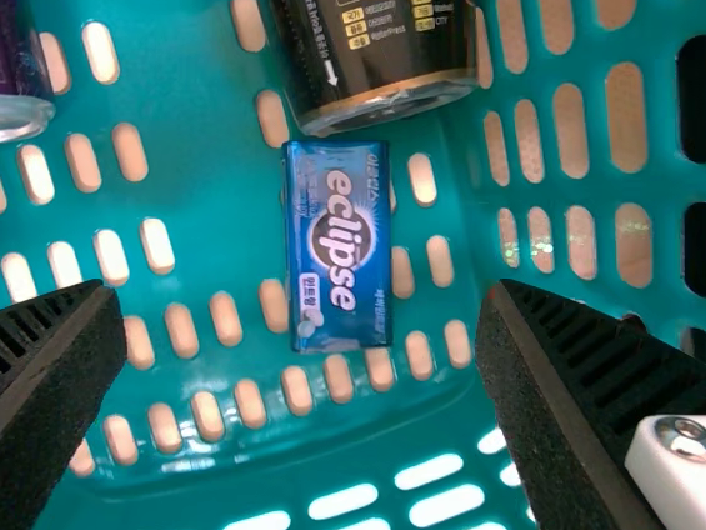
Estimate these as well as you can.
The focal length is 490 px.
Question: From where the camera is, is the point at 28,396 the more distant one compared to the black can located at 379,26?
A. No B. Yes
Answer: A.

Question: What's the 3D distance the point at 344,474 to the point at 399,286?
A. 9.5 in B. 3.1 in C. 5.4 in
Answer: B.

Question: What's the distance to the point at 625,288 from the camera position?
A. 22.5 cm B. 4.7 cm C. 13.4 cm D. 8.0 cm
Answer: C.

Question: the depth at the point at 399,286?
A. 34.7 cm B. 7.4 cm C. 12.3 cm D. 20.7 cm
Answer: D.

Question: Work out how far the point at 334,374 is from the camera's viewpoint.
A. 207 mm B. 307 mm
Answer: A.

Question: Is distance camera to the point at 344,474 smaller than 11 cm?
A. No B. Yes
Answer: A.

